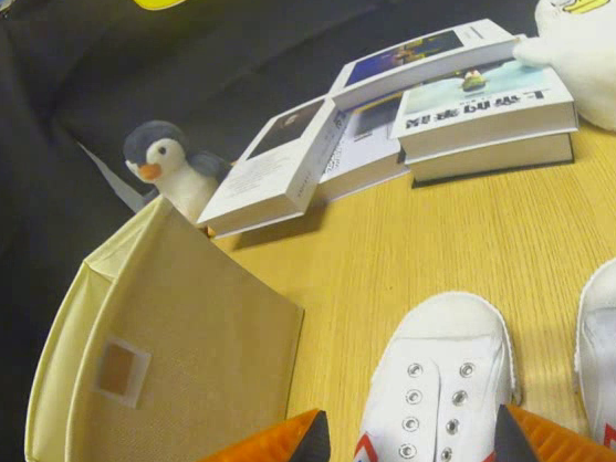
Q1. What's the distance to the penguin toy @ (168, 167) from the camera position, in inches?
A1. It's about 20.5 in away.

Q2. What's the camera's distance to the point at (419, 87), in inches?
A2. 15.1 in.

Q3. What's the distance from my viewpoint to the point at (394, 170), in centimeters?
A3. I'd say 39.8 cm.

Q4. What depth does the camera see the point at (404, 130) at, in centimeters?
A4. I'd estimate 32.0 cm.

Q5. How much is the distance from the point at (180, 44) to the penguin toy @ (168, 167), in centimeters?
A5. Roughly 44.1 cm in a straight line.

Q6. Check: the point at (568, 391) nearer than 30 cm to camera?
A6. Yes

